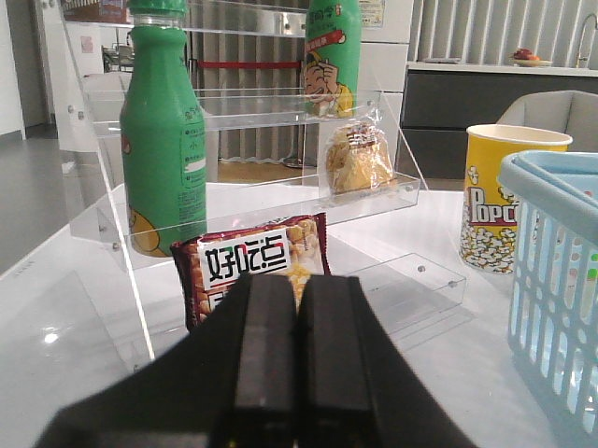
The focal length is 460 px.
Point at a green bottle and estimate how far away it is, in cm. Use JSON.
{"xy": [164, 140], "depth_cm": 35.2}
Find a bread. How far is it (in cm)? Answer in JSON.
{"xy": [357, 159], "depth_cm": 50.7}
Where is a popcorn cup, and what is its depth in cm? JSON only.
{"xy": [505, 200], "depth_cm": 57.0}
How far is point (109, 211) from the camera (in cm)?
36.2
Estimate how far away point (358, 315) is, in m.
0.10
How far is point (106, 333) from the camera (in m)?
0.45
